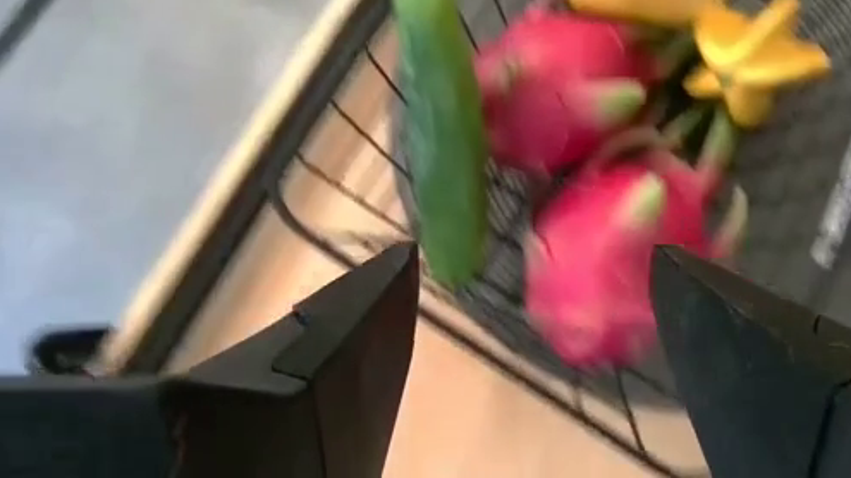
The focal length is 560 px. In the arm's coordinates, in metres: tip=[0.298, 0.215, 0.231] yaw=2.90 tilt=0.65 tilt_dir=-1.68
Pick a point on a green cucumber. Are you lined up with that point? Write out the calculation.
Green cucumber: pixel (440, 117)
Where the gripper would land, going straight down: (551, 312)
Gap right in the image: about -0.050 m
Gap up in the image: about 0.091 m
Image right, in the arm's axes = (cos(yaw), sin(yaw)) = (cos(2.90), sin(2.90)) = (-0.971, 0.239)
Image up, in the arm's axes = (-sin(yaw), cos(yaw)) = (-0.239, -0.971)
Move = gap right * image right + gap up * image up = -0.050 * (-0.971, 0.239) + 0.091 * (-0.239, -0.971) = (0.027, -0.100) m
Target = tip + move = (0.298, 0.215) + (0.027, -0.100) = (0.325, 0.115) m
Distance to move = sqrt(0.027^2 + (-0.100)^2) = 0.104 m
Lined up (within 0.02 m)? 0.104 >= 0.02, so no
